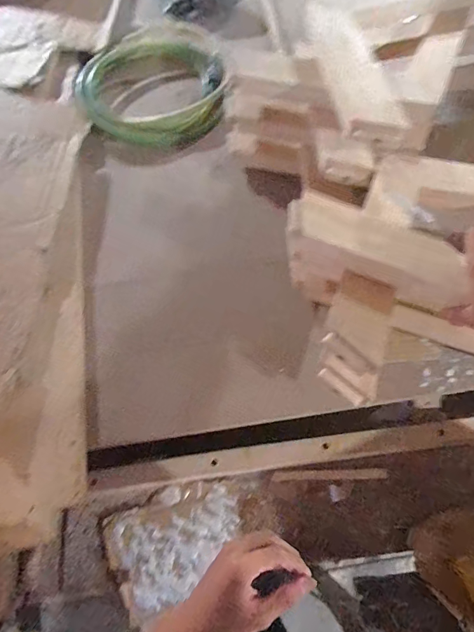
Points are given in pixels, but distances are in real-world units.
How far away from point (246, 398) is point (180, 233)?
31.1cm

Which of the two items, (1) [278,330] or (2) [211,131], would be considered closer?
(1) [278,330]

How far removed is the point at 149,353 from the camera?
22.10 inches

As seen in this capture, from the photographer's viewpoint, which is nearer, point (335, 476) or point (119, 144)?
point (335, 476)

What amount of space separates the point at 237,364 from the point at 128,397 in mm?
153

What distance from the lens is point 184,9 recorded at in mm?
919

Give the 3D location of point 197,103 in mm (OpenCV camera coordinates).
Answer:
(-76, -411, 773)

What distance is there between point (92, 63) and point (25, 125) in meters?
0.22

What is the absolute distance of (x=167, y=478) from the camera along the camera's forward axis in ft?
1.97

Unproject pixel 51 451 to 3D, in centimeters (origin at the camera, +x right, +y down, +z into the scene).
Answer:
(-22.1, 16.2, 47.6)

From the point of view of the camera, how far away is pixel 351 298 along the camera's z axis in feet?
1.43

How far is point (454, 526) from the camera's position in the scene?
53.8 centimetres

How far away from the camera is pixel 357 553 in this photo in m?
0.55

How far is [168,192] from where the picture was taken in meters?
0.70

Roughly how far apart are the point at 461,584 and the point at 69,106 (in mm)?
970

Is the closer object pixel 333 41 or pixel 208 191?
pixel 333 41

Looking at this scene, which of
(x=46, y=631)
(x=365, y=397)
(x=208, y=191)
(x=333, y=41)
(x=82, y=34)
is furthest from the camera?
(x=46, y=631)

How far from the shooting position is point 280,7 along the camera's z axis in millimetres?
924

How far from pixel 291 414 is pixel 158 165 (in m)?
0.49

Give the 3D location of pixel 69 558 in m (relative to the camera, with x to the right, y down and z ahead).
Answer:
(-0.243, 0.352, 0.580)

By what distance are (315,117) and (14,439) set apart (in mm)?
599

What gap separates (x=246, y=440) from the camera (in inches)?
22.33

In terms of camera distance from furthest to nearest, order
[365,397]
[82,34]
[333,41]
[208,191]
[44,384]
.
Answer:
[82,34]
[208,191]
[333,41]
[44,384]
[365,397]
